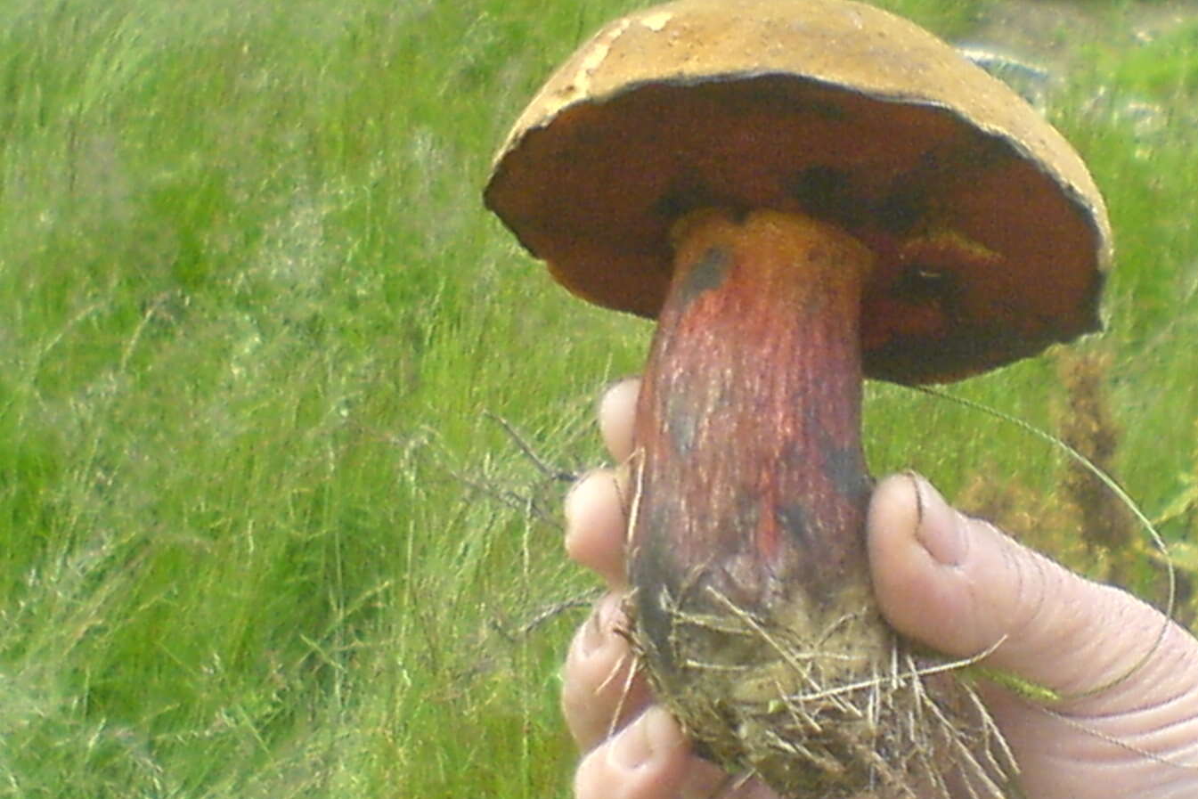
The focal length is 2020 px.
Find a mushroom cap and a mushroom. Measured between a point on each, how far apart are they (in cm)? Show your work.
Mushroom cap: at (816, 156), depth: about 31.8 cm
Mushroom: at (781, 333), depth: about 32.4 cm
Gap in the image plane: about 2.8 cm
Depth gap = 32.4 - 31.8 = 0.6 cm
Straight-line distance = sqrt(gap in the image plane^2 + depth gap^2) = sqrt(2.8^2 + 0.6^2) = 2.9 cm
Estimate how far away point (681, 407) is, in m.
0.322
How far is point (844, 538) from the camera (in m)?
0.319
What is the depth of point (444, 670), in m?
0.406
